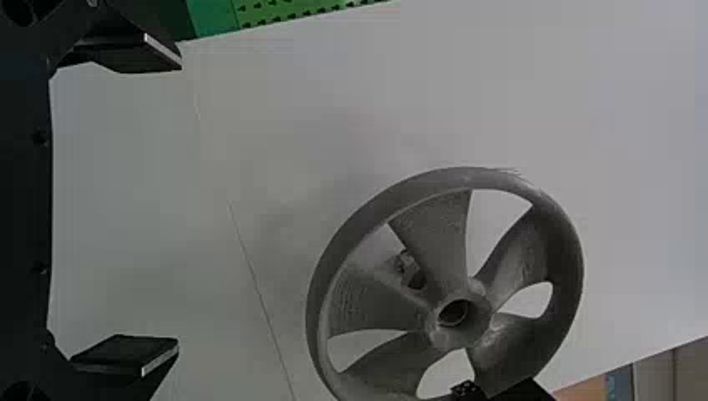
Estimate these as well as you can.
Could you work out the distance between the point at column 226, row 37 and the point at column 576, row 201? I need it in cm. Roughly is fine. 49
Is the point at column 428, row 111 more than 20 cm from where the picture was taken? yes
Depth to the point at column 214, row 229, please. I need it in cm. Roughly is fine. 41
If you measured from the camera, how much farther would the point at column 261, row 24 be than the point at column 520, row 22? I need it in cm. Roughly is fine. 68
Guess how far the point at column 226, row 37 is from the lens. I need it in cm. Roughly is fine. 37
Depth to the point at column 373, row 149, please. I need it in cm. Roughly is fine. 43
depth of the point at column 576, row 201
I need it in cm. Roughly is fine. 49
